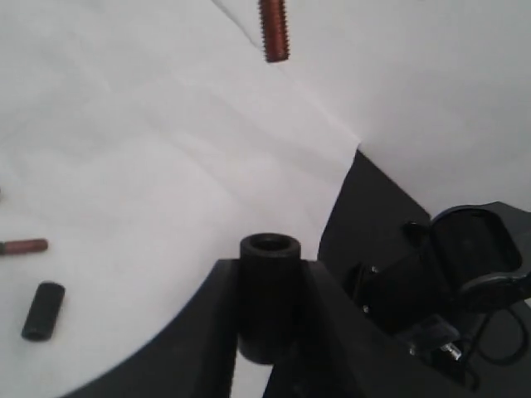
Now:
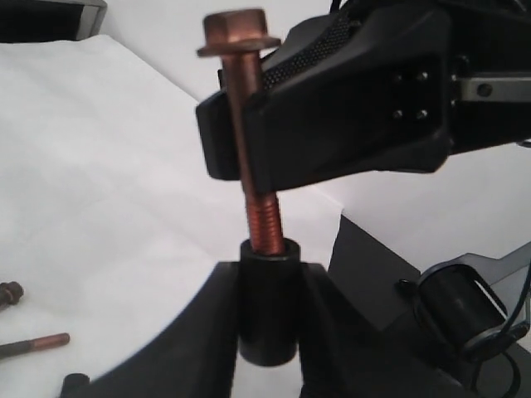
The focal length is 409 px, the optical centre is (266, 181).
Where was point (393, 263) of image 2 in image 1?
[405, 205]
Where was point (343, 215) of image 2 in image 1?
[358, 151]
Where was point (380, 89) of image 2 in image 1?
moved
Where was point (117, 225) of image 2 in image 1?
[110, 133]
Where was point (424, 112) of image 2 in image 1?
moved
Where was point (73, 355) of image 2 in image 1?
[50, 262]
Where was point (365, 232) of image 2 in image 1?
[379, 170]
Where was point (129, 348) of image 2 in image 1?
[113, 261]
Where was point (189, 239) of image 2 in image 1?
[189, 156]
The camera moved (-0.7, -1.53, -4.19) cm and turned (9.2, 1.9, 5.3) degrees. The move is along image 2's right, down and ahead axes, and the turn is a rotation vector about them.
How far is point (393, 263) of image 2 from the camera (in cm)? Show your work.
Match in image 1: (405, 205)
Lens distortion: small
Without the rotation = (405, 205) rotated by (-9.2, -1.9, -5.3) degrees = (397, 259)
Disparity in x = 397 - 393 = 4 px, too small to triangulate
Depth ≈ 72.5 cm
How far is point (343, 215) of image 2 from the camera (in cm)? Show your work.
Match in image 1: (358, 151)
Lens distortion: small
Without the rotation = (358, 151) rotated by (-9.2, -1.9, -5.3) degrees = (344, 209)
Disparity in y = 209 - 215 = -6 px, too small to triangulate
Depth ≈ 75.6 cm
